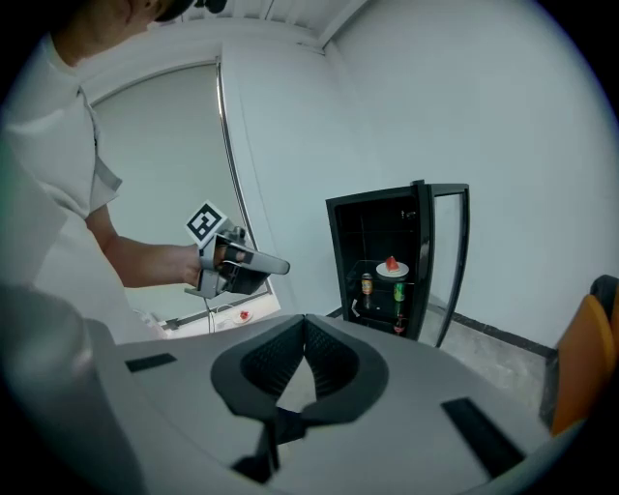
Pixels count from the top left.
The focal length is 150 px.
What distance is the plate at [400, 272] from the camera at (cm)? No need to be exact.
60 centimeters.
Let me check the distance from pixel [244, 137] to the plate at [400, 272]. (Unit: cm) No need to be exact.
114 centimeters.
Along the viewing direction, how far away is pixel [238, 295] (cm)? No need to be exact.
106 centimeters.
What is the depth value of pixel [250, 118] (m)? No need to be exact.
0.72 meters.
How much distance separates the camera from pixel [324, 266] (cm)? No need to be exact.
113 centimeters.
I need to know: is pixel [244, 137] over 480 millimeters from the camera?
Yes.
